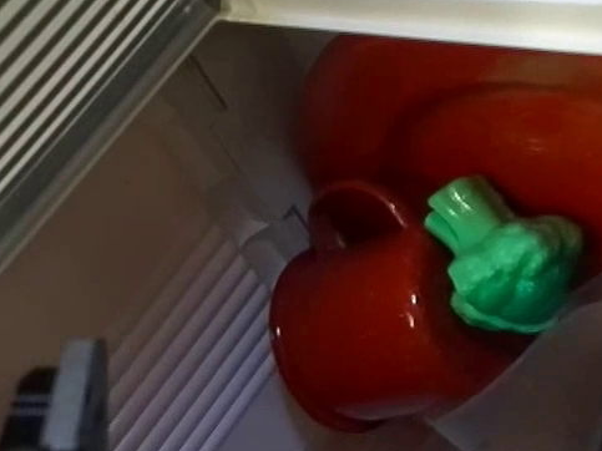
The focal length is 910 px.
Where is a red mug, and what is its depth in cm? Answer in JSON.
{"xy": [382, 360], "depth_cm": 37.8}
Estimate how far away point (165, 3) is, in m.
0.307
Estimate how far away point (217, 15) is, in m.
0.323
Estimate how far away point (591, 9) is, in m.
0.210
